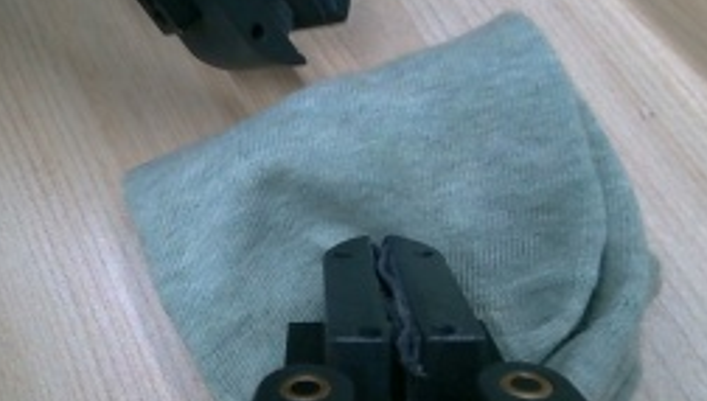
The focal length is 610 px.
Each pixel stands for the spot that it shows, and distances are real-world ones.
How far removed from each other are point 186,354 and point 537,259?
2.76 inches

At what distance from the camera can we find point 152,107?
141 millimetres

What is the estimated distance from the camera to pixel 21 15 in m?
0.155

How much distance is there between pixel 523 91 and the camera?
8.8 cm

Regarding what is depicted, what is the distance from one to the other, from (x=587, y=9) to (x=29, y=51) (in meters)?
0.133

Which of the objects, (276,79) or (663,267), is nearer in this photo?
(663,267)

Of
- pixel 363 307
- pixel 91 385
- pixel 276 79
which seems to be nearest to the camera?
pixel 363 307

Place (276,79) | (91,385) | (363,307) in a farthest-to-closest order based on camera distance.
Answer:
(276,79) > (91,385) > (363,307)

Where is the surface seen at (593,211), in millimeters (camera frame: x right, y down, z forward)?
(33, 2, 87)

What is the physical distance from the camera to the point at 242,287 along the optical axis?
0.091 metres

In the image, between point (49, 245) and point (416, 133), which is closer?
point (416, 133)

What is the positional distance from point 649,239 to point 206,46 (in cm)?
9.3

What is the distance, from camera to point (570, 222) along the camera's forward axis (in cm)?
8.7

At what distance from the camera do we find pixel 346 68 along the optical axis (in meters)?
0.141

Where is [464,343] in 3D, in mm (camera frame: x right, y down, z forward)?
(12, 16, 68)

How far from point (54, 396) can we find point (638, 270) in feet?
0.358

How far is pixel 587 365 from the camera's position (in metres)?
0.087

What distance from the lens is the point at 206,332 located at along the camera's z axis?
0.091m

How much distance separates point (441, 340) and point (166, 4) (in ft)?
0.256

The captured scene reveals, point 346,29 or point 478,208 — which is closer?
point 478,208

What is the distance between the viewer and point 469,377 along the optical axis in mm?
69

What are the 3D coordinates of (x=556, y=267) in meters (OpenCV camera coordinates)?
(0.029, 0.010, 0.087)

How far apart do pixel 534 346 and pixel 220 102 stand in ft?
0.291
